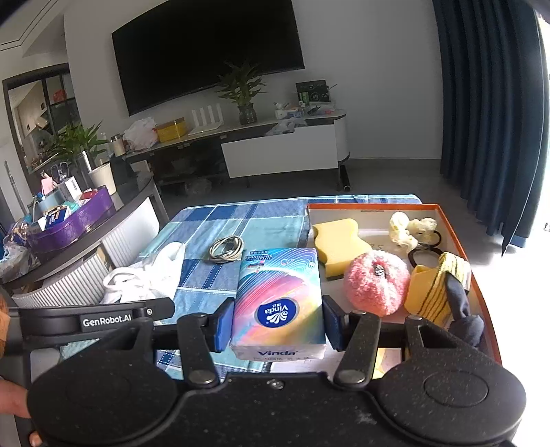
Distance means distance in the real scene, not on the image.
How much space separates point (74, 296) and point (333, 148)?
120.6 cm

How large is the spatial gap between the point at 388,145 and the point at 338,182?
468mm

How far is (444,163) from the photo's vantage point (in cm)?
128.5

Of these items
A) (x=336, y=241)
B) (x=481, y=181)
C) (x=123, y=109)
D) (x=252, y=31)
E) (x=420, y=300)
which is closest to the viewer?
(x=420, y=300)

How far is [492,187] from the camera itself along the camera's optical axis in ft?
2.618

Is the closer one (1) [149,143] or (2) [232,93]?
(2) [232,93]

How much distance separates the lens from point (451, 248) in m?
0.291

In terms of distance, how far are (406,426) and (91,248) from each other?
0.752m

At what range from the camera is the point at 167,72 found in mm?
1365

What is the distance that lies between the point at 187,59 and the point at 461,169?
180.1cm

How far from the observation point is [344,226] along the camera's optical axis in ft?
1.232

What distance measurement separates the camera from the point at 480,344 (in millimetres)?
173

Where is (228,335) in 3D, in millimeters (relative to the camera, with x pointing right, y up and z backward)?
(-22, -43, -110)

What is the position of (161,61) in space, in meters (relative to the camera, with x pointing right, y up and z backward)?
(-0.789, 1.239, -1.321)

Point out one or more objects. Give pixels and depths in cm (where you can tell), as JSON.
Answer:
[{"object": "coiled cable", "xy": [227, 249]}, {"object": "yellow sponge", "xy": [339, 246], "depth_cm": 34.1}, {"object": "white mask", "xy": [148, 275], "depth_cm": 18.8}, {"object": "black hair tie", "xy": [425, 256]}, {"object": "cream scrunchie", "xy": [409, 229], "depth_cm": 34.1}, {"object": "yellow striped plush", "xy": [437, 291], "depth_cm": 22.1}]

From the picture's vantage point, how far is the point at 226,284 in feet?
1.204

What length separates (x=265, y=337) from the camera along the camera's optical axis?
0.112 metres

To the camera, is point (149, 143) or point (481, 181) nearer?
point (481, 181)
